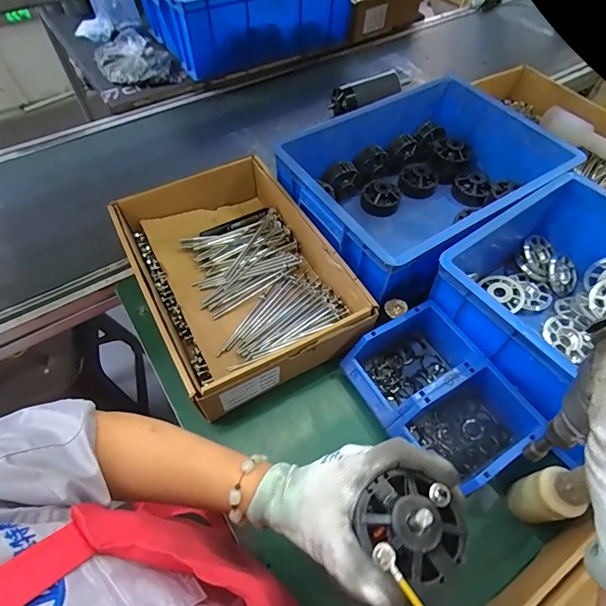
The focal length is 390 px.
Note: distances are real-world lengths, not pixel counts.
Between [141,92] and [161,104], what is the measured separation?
0.06m

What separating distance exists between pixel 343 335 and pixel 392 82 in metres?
0.71

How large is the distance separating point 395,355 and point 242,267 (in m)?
0.27

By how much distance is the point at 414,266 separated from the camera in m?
0.53

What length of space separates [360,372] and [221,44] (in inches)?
34.99

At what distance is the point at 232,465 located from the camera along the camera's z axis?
0.33 metres

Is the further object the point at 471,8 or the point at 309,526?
the point at 471,8

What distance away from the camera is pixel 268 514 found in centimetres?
30.3

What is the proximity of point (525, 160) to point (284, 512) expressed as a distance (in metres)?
0.69

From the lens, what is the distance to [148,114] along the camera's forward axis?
0.96 meters

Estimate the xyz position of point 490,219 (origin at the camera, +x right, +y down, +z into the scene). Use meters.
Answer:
(0.259, -0.116, 0.537)

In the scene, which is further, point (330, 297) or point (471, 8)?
point (471, 8)

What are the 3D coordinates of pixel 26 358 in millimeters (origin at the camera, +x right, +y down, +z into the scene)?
(-607, 122, 853)

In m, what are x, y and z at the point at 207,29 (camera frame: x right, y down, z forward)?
(-0.222, -0.635, 0.900)

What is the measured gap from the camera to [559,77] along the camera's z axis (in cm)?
107.3

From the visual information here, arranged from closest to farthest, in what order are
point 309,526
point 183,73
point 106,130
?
1. point 309,526
2. point 106,130
3. point 183,73

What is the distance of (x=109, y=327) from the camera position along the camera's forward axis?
3.633 feet

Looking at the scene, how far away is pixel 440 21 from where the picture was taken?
1.27 m

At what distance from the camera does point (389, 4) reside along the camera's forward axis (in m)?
1.10

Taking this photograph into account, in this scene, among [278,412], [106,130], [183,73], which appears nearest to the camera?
[278,412]

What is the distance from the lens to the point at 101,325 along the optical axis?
1.08 metres

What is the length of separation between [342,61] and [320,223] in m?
0.78

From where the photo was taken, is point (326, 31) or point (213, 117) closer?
point (213, 117)
